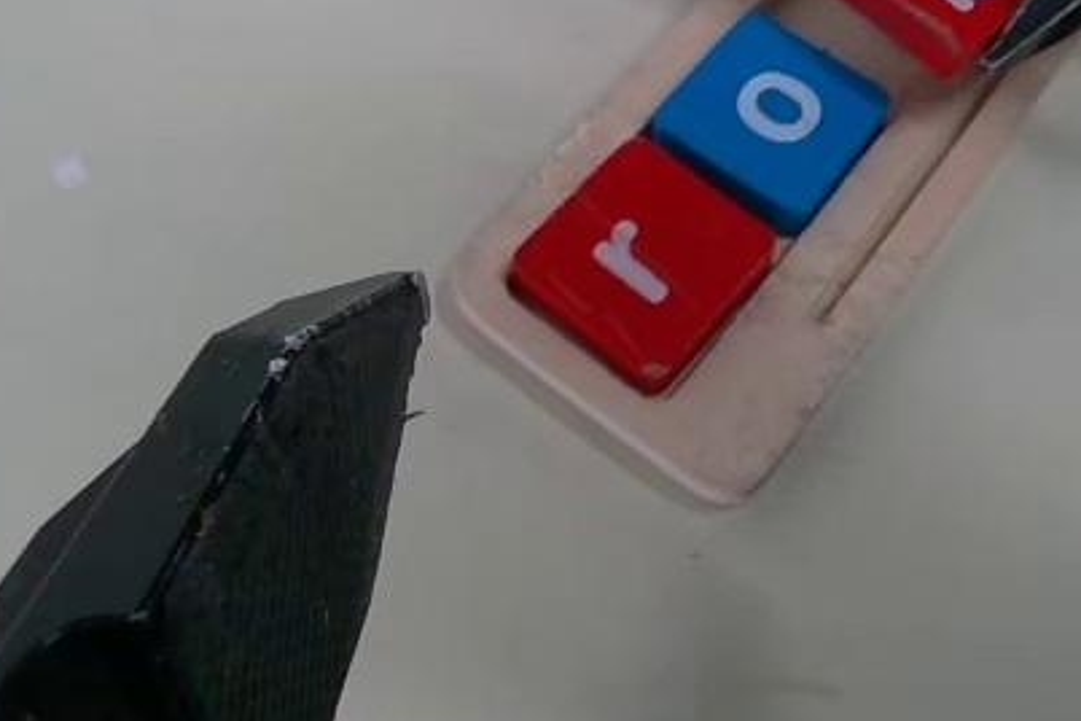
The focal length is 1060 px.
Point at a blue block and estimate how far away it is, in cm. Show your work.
Location: (767, 117)
Opposite edges: (699, 63), (847, 172)
Size in the image = √((847 - 699)² + (172 - 63)²) = 184 px
Real size ≈ 3.1 cm
Distance = focal length · real size / size in the image = 1060 · 3.1 / 184 = 17.9 cm
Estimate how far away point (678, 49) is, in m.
0.189
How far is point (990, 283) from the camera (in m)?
0.173
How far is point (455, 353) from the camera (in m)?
0.163
